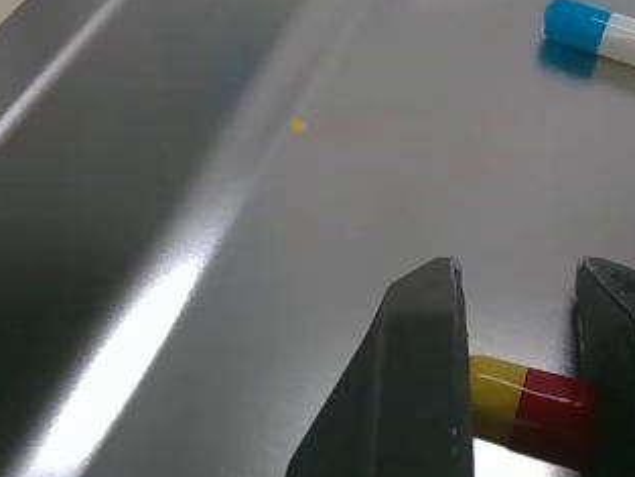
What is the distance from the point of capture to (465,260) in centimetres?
10.5

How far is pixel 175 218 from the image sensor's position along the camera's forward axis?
0.11 meters

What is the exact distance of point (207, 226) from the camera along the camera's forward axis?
111mm

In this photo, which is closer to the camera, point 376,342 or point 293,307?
point 376,342

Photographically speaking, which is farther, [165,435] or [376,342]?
[165,435]

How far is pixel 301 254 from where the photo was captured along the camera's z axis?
108 millimetres

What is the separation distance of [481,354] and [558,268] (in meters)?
0.02

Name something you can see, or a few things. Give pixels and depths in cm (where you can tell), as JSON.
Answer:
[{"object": "red-yellow capsule", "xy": [528, 404], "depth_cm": 8.8}, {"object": "steel tray", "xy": [106, 230]}]

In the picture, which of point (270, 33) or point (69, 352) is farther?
point (270, 33)

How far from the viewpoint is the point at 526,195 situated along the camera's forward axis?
0.11 metres

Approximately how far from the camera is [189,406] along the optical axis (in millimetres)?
97

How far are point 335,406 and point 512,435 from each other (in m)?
0.03

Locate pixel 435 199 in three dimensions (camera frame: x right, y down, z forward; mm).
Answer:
(17, -5, 111)

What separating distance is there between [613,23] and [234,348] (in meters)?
0.08

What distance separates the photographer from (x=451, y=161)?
11.4 centimetres

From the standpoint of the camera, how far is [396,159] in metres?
0.12

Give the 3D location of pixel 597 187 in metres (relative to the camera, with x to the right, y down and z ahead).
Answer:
(0.040, -0.007, 0.109)

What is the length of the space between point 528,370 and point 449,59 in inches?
2.21
